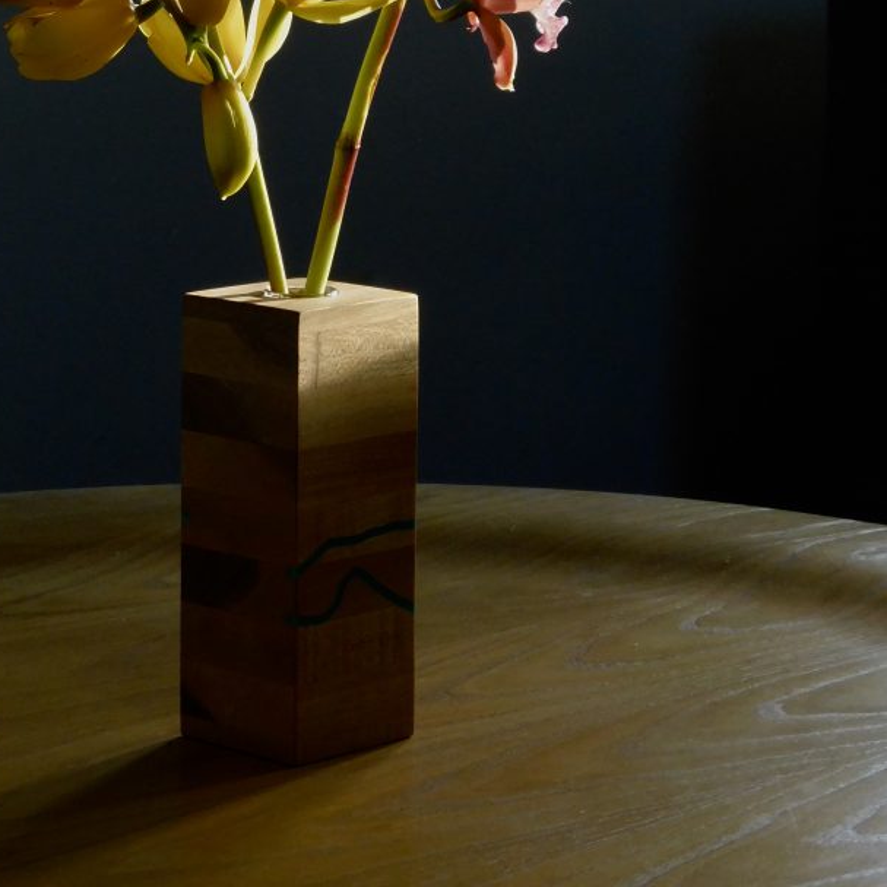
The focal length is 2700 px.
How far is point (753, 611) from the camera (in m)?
1.352
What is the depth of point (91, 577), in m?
1.401
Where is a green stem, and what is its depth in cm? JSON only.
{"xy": [376, 66], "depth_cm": 116.4}
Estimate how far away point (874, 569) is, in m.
1.390
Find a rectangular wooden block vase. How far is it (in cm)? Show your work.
Pixel: (298, 522)
Edges: (294, 760), (303, 298)
Apparent size = √((303 − 294)² + (760 − 298)²) = 462 px
True size ≈ 19.3 cm
Distance from the camera = focal length × true size / apparent size = 2700 × 19.3 / 462 = 112.8 cm
